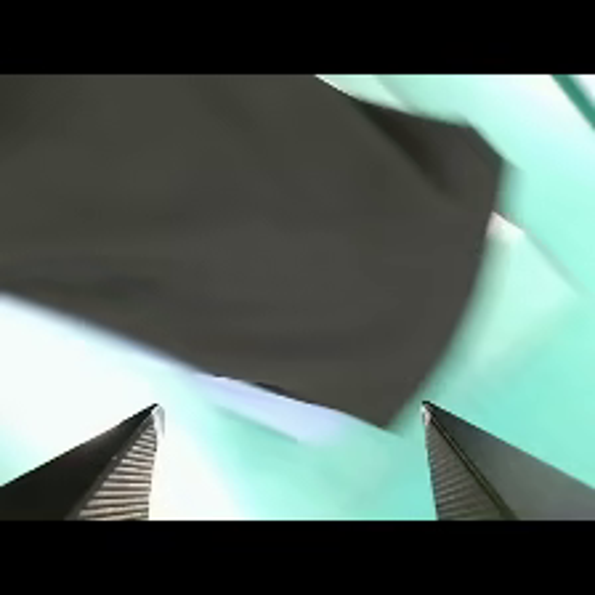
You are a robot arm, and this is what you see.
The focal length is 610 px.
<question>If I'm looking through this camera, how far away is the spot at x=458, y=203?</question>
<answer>0.442 meters</answer>
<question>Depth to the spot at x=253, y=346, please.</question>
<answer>0.452 meters</answer>
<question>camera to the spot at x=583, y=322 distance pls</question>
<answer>0.473 meters</answer>
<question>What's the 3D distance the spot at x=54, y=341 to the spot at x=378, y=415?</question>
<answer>0.250 meters</answer>
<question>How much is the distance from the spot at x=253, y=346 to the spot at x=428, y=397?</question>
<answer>0.145 meters</answer>
